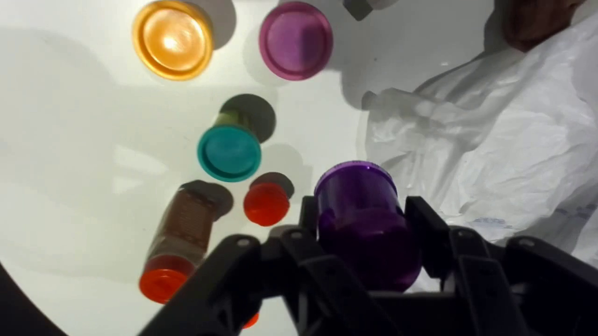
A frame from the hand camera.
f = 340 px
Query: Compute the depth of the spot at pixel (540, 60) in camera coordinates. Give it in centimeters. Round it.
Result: Relative to the camera, the spot at pixel (540, 60) sits at a depth of 27 cm.
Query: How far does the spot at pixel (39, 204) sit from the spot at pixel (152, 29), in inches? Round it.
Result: The distance separating the spot at pixel (152, 29) and the spot at pixel (39, 204) is roughly 10 in.
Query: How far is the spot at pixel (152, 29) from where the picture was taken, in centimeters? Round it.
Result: From the viewpoint of this photo, the spot at pixel (152, 29) is 22 cm away.
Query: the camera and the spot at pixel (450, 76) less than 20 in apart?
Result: yes
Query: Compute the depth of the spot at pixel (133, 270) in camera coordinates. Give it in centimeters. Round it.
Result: The spot at pixel (133, 270) appears at a camera distance of 41 cm.
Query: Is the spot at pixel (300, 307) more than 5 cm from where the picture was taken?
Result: yes
